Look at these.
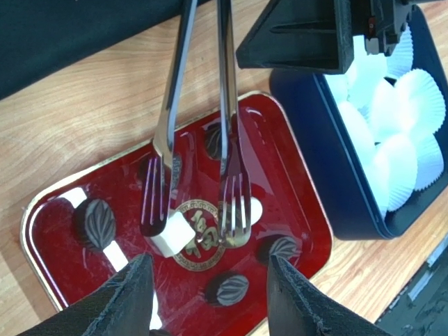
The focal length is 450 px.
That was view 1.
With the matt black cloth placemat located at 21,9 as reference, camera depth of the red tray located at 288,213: farther.
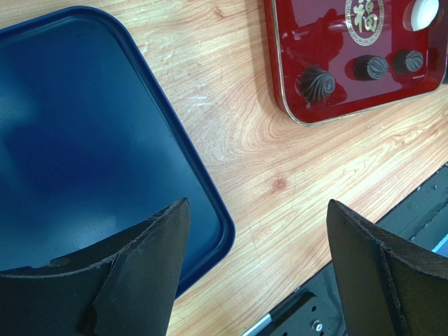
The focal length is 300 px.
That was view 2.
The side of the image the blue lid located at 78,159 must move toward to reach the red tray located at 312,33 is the right.
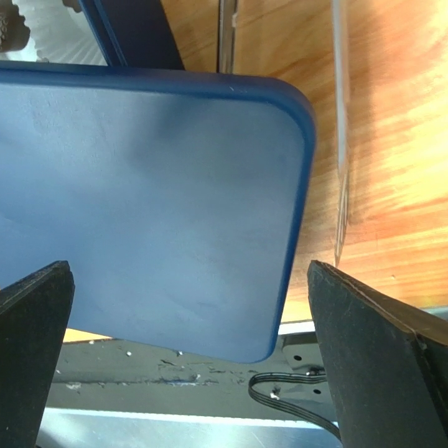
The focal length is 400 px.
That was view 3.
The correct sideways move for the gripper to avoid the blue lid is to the right.
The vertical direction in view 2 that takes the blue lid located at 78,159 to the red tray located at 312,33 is up.
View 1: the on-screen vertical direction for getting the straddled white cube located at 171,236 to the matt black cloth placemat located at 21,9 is up
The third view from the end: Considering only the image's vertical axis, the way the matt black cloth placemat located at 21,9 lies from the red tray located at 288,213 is up.
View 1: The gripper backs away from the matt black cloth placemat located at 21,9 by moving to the right.
